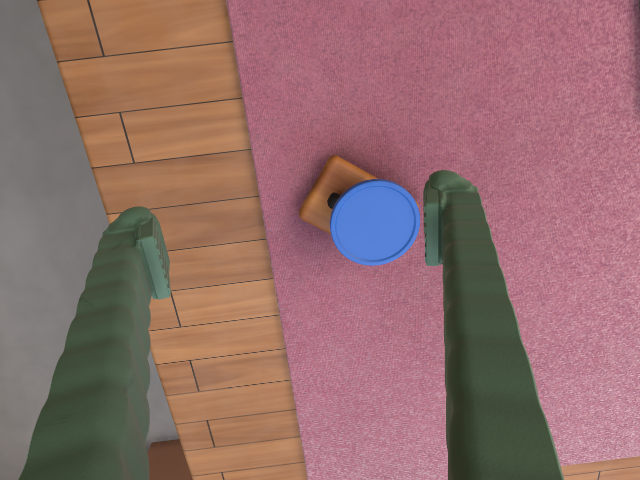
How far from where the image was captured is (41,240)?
1.314 metres

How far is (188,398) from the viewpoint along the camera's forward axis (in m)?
0.655

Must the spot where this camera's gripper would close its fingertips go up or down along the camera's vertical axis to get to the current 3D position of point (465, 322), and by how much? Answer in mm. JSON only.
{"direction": "down", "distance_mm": 31}

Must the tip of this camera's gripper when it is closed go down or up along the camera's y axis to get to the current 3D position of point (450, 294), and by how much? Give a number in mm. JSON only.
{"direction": "down", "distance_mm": 26}

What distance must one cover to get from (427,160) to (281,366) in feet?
1.217

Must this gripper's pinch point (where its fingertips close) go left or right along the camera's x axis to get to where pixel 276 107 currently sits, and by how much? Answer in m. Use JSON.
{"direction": "left", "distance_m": 0.037}

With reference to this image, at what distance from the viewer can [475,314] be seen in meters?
0.109

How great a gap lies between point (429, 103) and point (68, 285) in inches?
52.75

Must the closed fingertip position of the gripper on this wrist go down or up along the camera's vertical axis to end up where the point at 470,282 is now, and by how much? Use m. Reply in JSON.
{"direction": "down", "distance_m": 0.022}

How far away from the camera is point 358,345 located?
626 millimetres

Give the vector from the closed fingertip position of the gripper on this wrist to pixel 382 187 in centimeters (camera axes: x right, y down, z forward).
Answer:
(8.1, -4.7, 21.5)

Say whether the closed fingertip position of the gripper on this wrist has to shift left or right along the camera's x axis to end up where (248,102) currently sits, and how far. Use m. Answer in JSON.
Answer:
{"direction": "left", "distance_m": 0.069}

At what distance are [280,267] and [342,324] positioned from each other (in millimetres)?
129

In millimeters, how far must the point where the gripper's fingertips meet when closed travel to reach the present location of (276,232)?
319

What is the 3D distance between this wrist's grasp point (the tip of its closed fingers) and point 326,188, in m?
0.278

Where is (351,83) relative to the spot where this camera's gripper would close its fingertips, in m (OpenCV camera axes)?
(0.051, -0.171, 0.250)

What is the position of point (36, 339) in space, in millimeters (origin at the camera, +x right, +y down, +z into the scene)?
(-983, 345, 1451)

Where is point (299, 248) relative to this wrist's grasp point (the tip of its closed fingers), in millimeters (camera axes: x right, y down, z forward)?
(-13, 21, 326)

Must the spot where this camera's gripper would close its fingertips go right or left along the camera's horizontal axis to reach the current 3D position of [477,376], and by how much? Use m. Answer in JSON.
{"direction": "right", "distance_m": 0.048}

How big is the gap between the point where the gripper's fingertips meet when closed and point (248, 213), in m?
0.322
